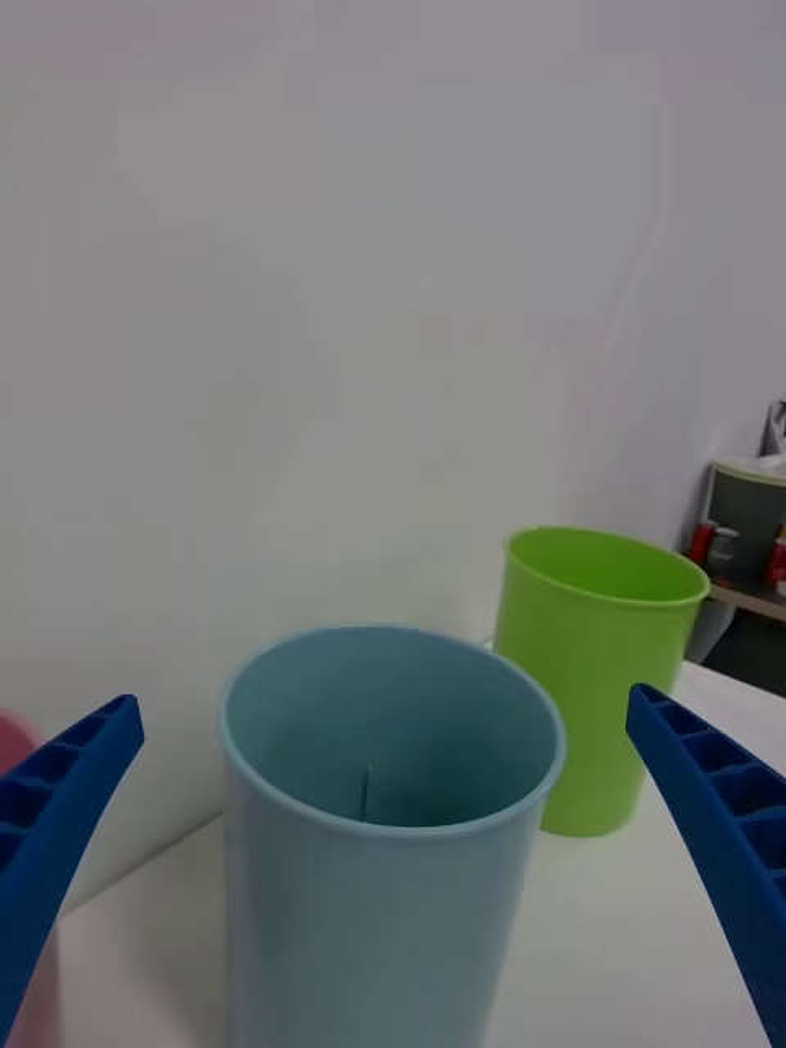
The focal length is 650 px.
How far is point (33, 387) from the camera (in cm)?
32.0
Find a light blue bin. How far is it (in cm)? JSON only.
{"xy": [385, 883], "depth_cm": 24.4}
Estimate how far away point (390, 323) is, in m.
0.51
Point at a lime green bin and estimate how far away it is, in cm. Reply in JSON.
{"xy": [598, 655], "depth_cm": 47.6}
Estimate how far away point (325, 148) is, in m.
0.41
